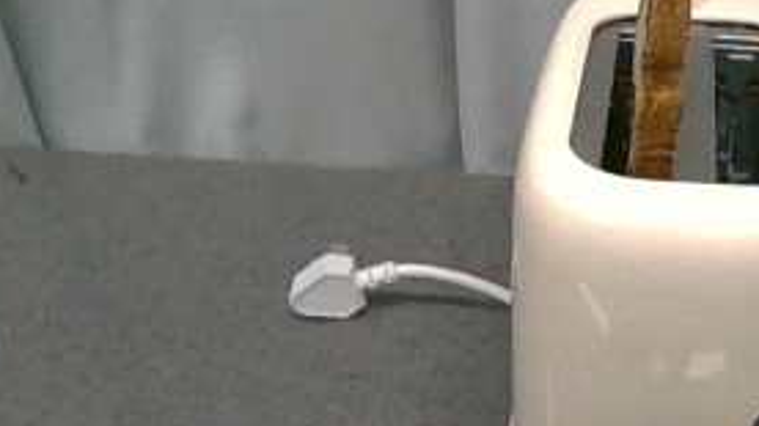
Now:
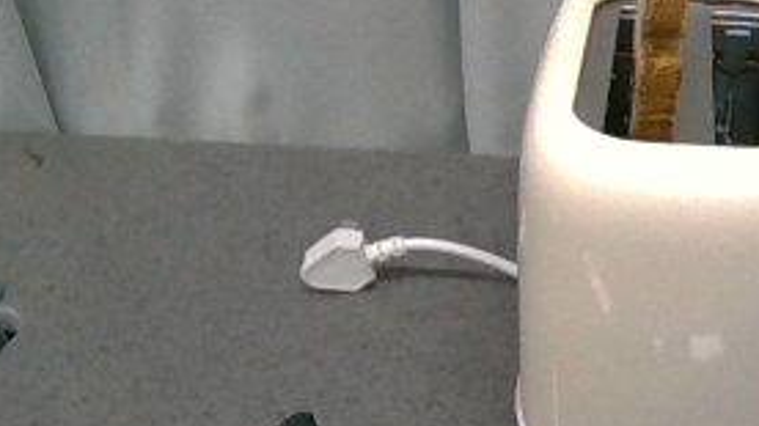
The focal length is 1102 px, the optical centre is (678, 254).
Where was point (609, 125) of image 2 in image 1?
[607, 155]
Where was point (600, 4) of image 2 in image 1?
[599, 27]
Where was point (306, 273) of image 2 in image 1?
[294, 300]
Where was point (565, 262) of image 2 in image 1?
[560, 302]
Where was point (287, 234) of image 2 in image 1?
[276, 258]
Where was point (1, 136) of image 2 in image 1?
out of view
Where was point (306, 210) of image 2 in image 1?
[296, 232]
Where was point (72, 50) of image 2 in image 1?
[58, 64]
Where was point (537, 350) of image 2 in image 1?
[531, 390]
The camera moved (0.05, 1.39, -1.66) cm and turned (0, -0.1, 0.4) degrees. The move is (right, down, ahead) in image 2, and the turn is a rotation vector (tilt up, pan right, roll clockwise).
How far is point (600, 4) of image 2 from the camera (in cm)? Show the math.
In image 1: (599, 27)
Lens distortion: small
Corrected for the turn = (599, 27) rotated by (0, 0.1, -0.4) degrees = (599, 28)
Disparity in y = 28 - 4 = 24 px
Pixels from centre = 28 - 254 = -226 px
Depth = (focal length * move down - pixels from centre * move ahead) / disparity = (1102 * 1.39 - (-226) * (-1.66)) / 24 = (1531.78 - 375.16) / 24 = 1156.62 / 24 = 48.2 cm
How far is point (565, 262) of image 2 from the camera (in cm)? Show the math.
In image 1: (560, 302)
Lens distortion: small
Corrected for the turn = (560, 302) rotated by (0, 0.1, -0.4) degrees = (562, 303)
Disparity in y = 303 - 262 = 41 px
Pixels from centre = 303 - 254 = 49 px
Depth = (focal length * move down - pixels from centre * move ahead) / disparity = (1102 * 1.39 - 49 * (-1.66)) / 41 = (1531.78 - (-81.34)) / 41 = 1613.12 / 41 = 39.3 cm
